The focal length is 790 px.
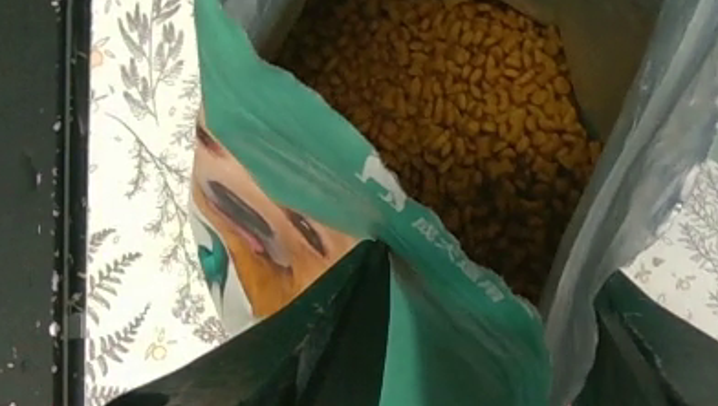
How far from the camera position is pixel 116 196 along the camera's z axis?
1.553 feet

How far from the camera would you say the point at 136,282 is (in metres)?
0.47

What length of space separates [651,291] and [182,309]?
283mm

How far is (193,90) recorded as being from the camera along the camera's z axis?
48.6 cm

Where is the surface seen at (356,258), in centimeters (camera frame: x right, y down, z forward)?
(0.0, 0.9, 13.1)

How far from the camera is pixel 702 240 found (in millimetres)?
495

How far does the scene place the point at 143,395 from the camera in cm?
8.4

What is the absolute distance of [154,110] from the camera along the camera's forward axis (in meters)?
0.48

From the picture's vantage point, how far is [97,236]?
1.540ft

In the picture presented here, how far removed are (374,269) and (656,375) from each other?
5.9cm

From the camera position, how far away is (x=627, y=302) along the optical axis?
0.345ft

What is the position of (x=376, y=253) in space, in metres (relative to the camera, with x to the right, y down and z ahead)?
(0.003, 0.008, 0.136)

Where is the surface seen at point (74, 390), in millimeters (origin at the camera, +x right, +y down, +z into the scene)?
(-150, 100, 457)

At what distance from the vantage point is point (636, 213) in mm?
110
